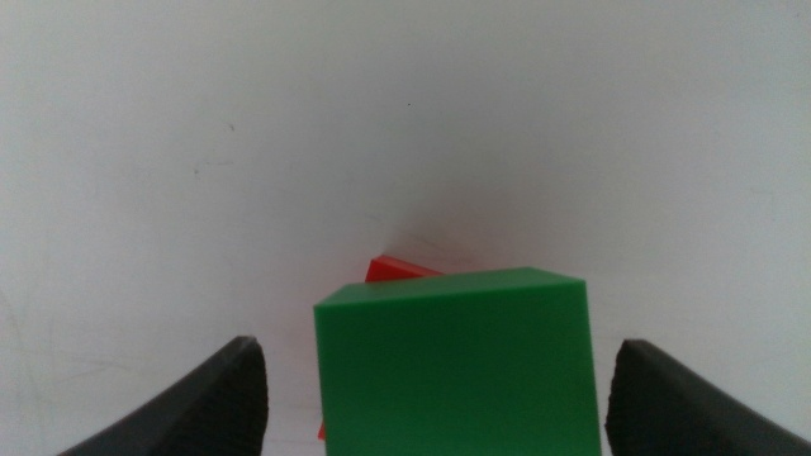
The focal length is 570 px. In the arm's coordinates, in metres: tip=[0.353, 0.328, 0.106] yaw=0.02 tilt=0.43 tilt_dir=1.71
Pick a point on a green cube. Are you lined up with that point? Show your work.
Green cube: at (458, 367)
Spot straight below the gripper: (437, 380)
Error right in the image ≈ 0.004 m
Error up in the image ≈ 0.004 m
Image right, in the arm's axes = (cos(yaw), sin(yaw)) = (cos(0.02), sin(0.02)) = (1.000, 0.020)
Image up, in the arm's axes = (-sin(yaw), cos(yaw)) = (-0.020, 1.000)
Move = error right · image right + error up · image up = 0.004 · (1.000, 0.020) + 0.004 · (-0.020, 1.000) = (0.004, 0.004) m
Goal = tip + move = (0.353, 0.328) + (0.004, 0.004) = (0.357, 0.332) m
Distance to move = √(0.004² + 0.004²) = 0.006 m
Lined up (within 0.02 m)? 0.006 < 0.02, so yes
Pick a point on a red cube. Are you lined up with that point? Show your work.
Red cube: at (404, 269)
Spot straight below the gripper: (437, 380)
Error right in the image ≈ -0.012 m
Error up in the image ≈ 0.022 m
Image right, in the arm's axes = (cos(yaw), sin(yaw)) = (cos(0.02), sin(0.02)) = (1.000, 0.020)
Image up, in the arm's axes = (-sin(yaw), cos(yaw)) = (-0.020, 1.000)
Move = error right · image right + error up · image up = -0.012 · (1.000, 0.020) + 0.022 · (-0.020, 1.000) = (-0.012, 0.022) m
Goal = tip + move = (0.353, 0.328) + (-0.012, 0.022) = (0.341, 0.350) m
Distance to move = √((-0.012)² + 0.022²) = 0.025 m
Lined up (within 0.02 m)? 0.025 ≥ 0.02, so no
